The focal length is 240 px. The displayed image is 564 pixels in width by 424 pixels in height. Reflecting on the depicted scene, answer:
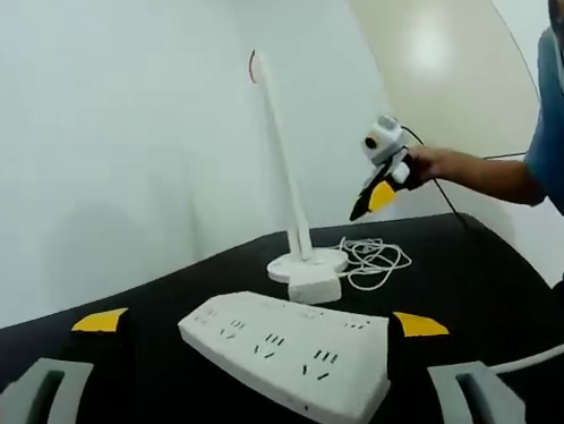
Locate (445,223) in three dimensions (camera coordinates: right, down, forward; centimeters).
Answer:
(40.8, 3.3, 49.4)

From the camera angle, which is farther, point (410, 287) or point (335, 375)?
point (410, 287)

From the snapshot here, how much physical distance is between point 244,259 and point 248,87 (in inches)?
27.27

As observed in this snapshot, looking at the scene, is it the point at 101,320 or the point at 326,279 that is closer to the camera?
the point at 101,320

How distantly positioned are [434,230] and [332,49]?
0.67 metres

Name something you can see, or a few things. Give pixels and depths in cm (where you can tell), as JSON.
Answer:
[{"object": "white desk lamp", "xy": [291, 210], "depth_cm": 41.0}, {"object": "black table", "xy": [153, 300], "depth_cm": 33.8}, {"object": "pale panel", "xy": [447, 51]}, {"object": "white power strip", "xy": [278, 352], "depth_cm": 14.6}]

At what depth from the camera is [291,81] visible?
787 mm

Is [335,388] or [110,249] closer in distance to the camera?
[335,388]

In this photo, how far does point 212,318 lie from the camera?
207mm

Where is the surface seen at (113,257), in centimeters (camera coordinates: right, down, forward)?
(-33.7, 9.7, 39.3)

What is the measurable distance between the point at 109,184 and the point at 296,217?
0.38 meters

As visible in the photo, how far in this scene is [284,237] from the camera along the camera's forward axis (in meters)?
0.76

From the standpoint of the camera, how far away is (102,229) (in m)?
0.38

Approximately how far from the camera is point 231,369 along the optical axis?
15.2cm

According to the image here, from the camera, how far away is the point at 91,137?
360 mm

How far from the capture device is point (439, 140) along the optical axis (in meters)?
0.59

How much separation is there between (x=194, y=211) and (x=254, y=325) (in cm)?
47.3

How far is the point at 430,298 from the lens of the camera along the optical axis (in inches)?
8.46
